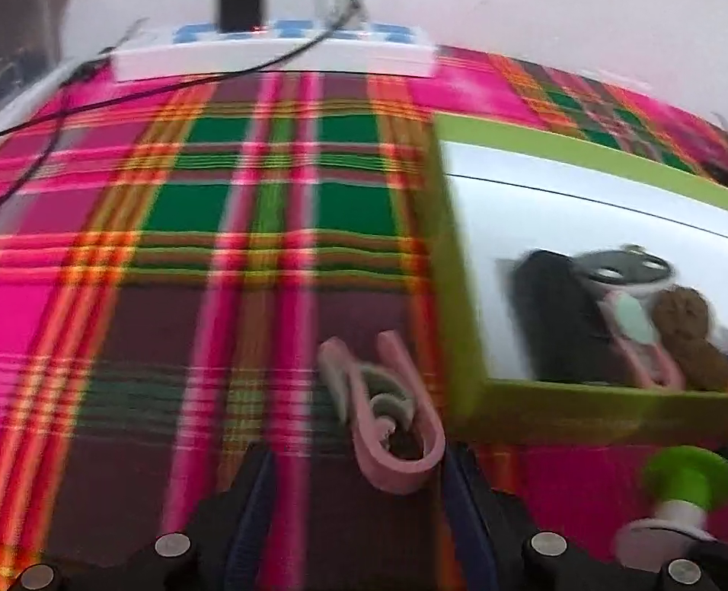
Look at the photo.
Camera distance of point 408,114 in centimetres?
Around 28.3 centimeters
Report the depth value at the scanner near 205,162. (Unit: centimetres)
No scanner in view, so I can't say.
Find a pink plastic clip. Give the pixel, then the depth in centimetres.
384,418, 12.8 centimeters
